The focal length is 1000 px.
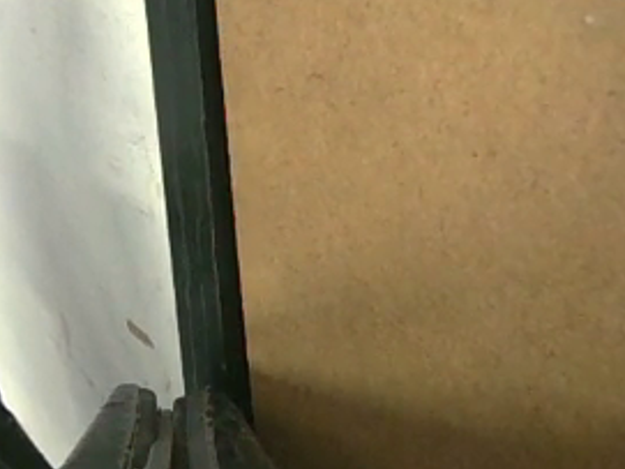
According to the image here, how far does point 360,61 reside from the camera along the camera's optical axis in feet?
0.36

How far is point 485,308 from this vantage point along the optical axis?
0.345ft

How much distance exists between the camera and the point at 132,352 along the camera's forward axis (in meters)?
0.22

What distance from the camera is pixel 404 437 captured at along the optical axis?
12.4cm

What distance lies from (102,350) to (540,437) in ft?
0.49

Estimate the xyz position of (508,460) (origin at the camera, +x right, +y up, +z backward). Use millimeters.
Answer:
(21, -24, -109)

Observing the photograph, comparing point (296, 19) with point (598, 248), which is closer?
point (598, 248)

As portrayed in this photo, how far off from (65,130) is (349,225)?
11.5cm

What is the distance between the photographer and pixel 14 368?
12.09 inches

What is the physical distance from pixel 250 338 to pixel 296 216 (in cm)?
2.6

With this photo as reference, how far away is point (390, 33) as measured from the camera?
4.11 inches

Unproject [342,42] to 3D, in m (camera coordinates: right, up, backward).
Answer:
(0.003, 0.021, -0.111)

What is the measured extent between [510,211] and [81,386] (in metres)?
0.18

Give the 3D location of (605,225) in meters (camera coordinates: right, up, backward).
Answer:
(0.025, 0.001, -0.089)

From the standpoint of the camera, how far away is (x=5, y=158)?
0.26 m

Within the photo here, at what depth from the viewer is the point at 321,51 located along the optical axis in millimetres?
115

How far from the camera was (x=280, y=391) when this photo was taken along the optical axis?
14.5cm

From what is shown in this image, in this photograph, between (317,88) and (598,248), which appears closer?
(598,248)

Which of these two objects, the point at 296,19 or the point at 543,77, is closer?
the point at 543,77

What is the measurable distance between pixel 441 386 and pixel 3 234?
0.646 feet
